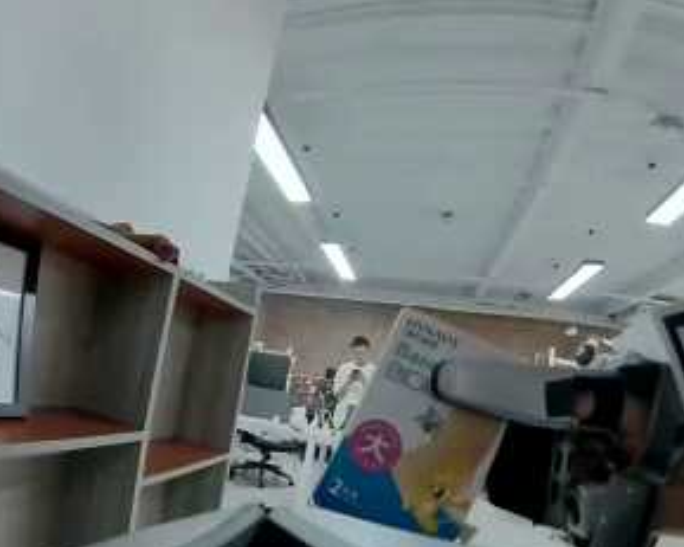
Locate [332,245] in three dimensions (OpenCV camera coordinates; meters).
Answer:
(-0.102, -0.325, 4.123)

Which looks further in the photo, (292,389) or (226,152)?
(292,389)

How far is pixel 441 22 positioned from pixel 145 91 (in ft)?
5.973

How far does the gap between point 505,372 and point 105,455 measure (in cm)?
46.4

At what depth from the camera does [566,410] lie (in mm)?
176

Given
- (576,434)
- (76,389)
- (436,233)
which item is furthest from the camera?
(436,233)

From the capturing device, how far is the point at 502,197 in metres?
3.192

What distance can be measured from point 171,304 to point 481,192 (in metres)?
3.197

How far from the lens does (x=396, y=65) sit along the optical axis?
206.3 cm

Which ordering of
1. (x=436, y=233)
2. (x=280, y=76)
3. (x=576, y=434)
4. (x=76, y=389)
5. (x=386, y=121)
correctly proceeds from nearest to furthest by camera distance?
(x=576, y=434), (x=76, y=389), (x=280, y=76), (x=386, y=121), (x=436, y=233)

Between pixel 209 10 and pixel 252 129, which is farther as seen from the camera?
pixel 252 129

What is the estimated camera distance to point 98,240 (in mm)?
316

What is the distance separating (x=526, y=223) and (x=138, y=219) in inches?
134.06

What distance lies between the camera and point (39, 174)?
33.9 centimetres

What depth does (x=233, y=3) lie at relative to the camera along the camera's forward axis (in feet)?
2.551

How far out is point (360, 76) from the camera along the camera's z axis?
7.123 ft

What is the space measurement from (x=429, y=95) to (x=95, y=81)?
7.325ft

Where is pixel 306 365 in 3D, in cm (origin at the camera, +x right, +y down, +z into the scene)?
(-46.4, 126.7, 480.6)

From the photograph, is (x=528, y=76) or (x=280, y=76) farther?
(x=280, y=76)

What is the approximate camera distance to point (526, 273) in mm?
4467

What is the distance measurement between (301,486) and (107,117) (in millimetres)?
2775

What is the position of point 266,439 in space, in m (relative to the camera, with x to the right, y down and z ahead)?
(-0.721, 1.673, 3.295)

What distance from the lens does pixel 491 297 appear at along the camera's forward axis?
498.1cm
